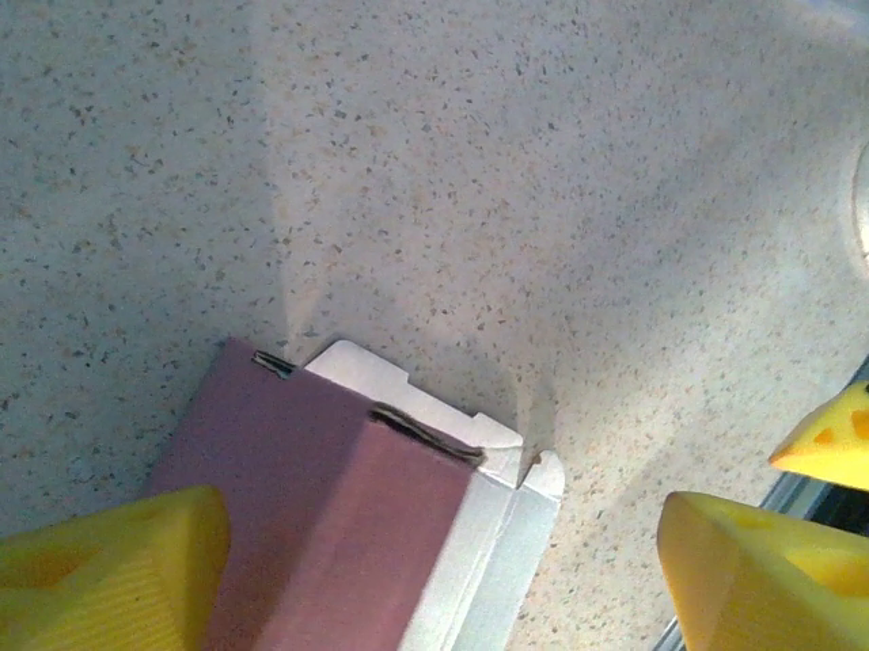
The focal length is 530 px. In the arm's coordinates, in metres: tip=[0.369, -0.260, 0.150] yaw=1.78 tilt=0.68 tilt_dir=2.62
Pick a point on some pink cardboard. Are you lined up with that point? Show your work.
Pink cardboard: pixel (319, 530)
Going straight down, the gripper lands at: (428, 510)
Gap right in the picture ≈ -0.020 m
Gap up in the picture ≈ -0.001 m
Picture right, in the arm's axes = (cos(yaw), sin(yaw)) = (cos(1.78), sin(1.78)) = (-0.208, 0.978)
Picture up, in the arm's axes = (-sin(yaw), cos(yaw)) = (-0.978, -0.208)
Move = gap right * picture right + gap up * picture up = -0.020 * (-0.208, 0.978) + (-0.001) * (-0.978, -0.208) = (0.005, -0.019) m
Target = tip + move = (0.369, -0.260) + (0.005, -0.019) = (0.374, -0.279) m
Length of the move = sqrt(0.005^2 + (-0.019)^2) = 0.01965 m
Lined up (within 0.02 m)? 0.01965 < 0.02, so yes
